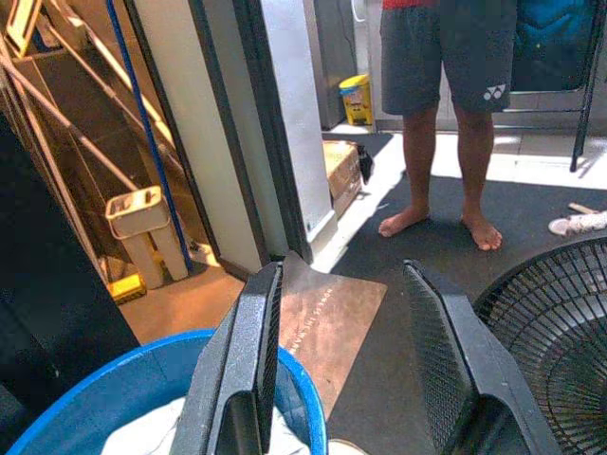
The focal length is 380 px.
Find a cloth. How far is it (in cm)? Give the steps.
Position in the image: (467, 35)
Endpoints: (382, 59), (512, 55)
Apparent size = sqrt((512 - 382)**2 + (59 - 55)**2) = 130 px
Actual size ~ 34.3 cm
Distance from the camera = focal length * actual size / apparent size = 380 * 34.3 / 130 = 100.3 cm
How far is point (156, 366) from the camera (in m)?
0.452
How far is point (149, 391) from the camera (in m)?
0.458
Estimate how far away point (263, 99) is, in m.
1.038
